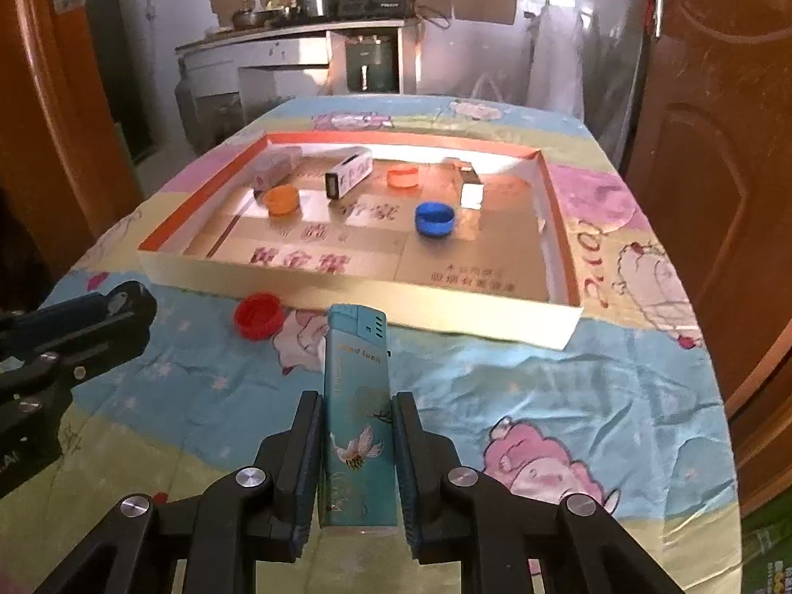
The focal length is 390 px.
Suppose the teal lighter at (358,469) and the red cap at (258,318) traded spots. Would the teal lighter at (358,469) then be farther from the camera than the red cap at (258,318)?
yes
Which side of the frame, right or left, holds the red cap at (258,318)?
left
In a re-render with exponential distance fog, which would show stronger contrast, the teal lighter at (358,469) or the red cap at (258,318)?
the teal lighter
